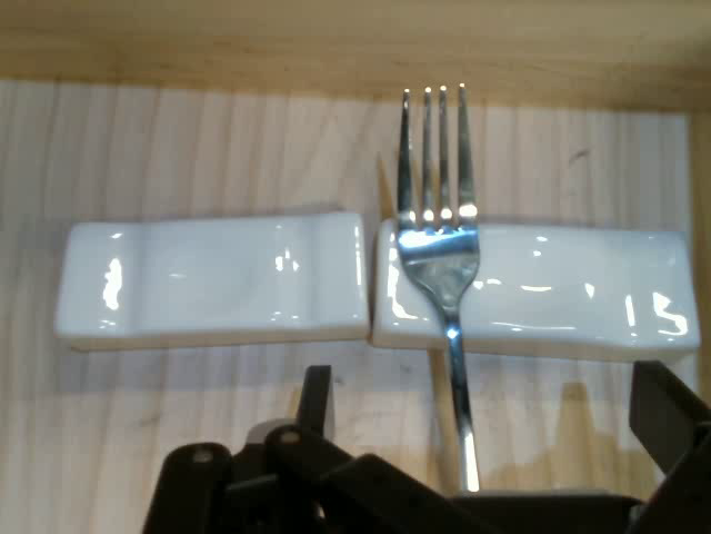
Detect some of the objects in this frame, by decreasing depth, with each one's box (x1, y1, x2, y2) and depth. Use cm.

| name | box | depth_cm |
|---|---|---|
| white ceramic chopstick rest | [56, 212, 369, 349] | 22.6 |
| silver metal fork | [397, 83, 480, 492] | 22.3 |
| white ceramic chopstick rest | [372, 220, 700, 360] | 22.1 |

